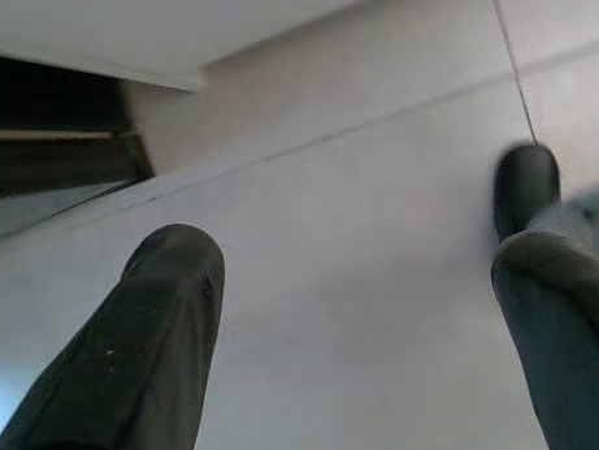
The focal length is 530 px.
Along the viewing direction, how far away is the spot at (x=471, y=402)? A rough figure will do.
=> About 62 cm from the camera.
How far off is the spot at (x=432, y=171) from whoever took this picture? A rough figure will do.
=> The spot at (x=432, y=171) sits about 59 cm away.
What's the camera's distance to the spot at (x=202, y=177)? A rough figure will do.
=> Roughly 66 cm from the viewpoint.
What's the range from the camera to the spot at (x=546, y=124)? A rough figure will do.
=> 55 cm, roughly.
